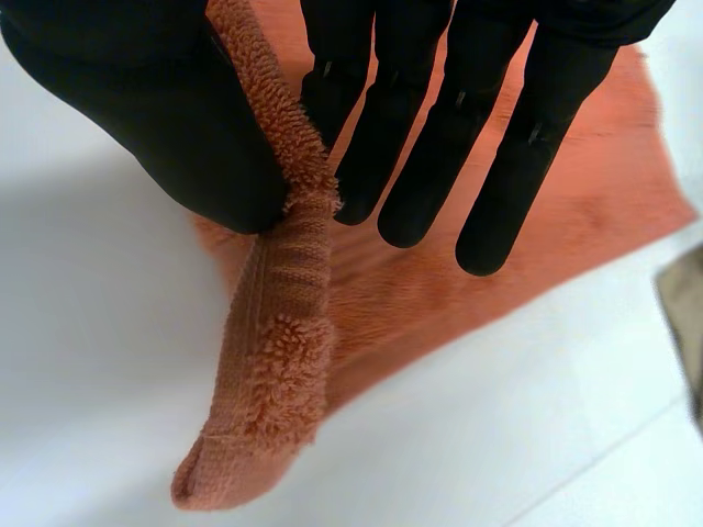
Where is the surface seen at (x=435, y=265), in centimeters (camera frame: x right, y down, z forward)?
(4.3, 0.3, 21.3)

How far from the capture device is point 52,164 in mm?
156

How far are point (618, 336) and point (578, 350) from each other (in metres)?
0.03

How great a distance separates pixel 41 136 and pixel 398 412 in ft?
0.60

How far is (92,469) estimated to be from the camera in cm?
15.6

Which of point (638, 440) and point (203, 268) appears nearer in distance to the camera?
point (203, 268)

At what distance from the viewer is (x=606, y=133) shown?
0.27m

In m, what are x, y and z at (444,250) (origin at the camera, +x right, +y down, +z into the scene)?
(0.048, -0.005, 0.216)

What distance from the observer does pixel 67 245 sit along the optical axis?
15.7 cm

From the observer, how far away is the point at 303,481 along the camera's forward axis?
0.18 meters

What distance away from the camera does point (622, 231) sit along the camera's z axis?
0.26m

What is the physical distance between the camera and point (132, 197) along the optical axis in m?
0.17

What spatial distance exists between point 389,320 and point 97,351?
4.70 inches

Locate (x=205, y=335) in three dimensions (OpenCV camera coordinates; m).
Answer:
(-0.056, 0.030, 0.171)

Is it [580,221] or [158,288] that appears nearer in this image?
[158,288]

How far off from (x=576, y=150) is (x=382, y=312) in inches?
6.42

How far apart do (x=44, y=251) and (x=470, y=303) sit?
183 millimetres

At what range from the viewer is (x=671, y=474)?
261 mm

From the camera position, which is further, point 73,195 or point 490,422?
point 490,422

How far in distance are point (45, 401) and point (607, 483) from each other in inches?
11.11

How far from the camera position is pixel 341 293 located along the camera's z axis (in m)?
0.20
